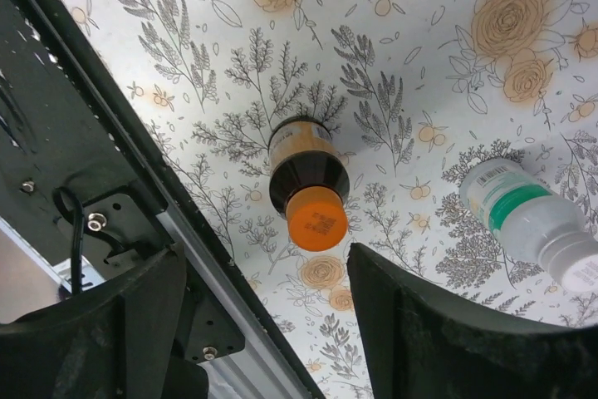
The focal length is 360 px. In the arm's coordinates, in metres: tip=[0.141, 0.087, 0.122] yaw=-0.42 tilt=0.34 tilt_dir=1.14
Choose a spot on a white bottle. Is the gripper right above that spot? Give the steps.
White bottle: pixel (535, 220)
Spot straight below the gripper: (267, 181)
Offset right in the image ≈ 0.156 m
Offset up in the image ≈ -0.025 m
Image right, in the arm's axes = (cos(yaw), sin(yaw)) = (cos(-0.42), sin(-0.42)) = (0.913, -0.408)
Image up, in the arm's axes = (-sin(yaw), cos(yaw)) = (0.408, 0.913)
Move = offset right × image right + offset up × image up = 0.156 × (0.913, -0.408) + (-0.025) × (0.408, 0.913) = (0.132, -0.086) m
New position = tip + move = (0.141, 0.087) + (0.132, -0.086) = (0.273, 0.001) m
Length of the move = √(0.132² + (-0.086)²) = 0.158 m
Lined up (within 0.02 m)? 0.158 ≥ 0.02, so no
